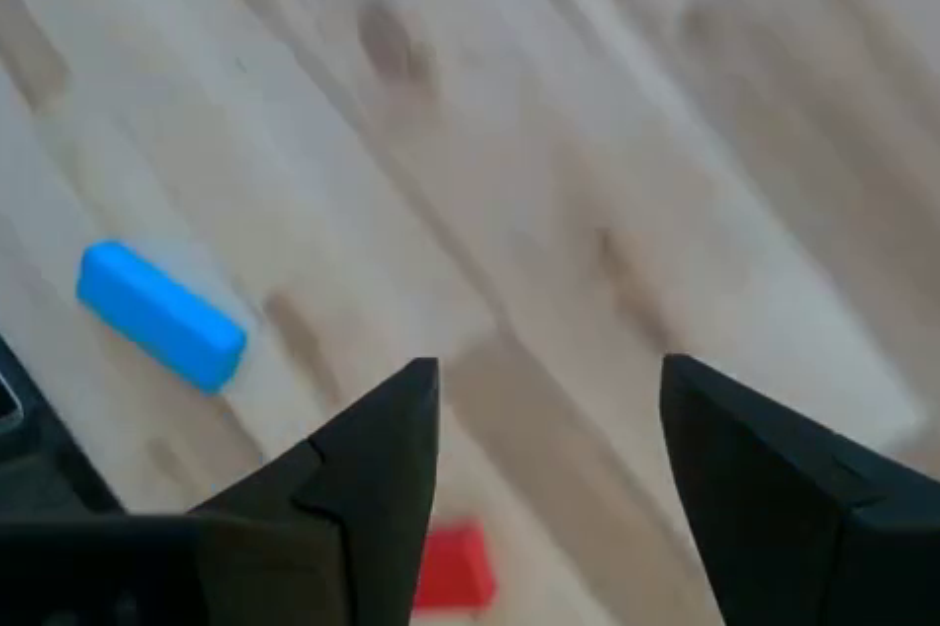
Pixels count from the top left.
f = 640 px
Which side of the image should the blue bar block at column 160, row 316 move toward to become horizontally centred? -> right
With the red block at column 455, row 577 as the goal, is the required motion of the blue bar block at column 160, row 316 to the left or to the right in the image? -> right
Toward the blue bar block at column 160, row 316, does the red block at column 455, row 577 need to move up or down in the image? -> up
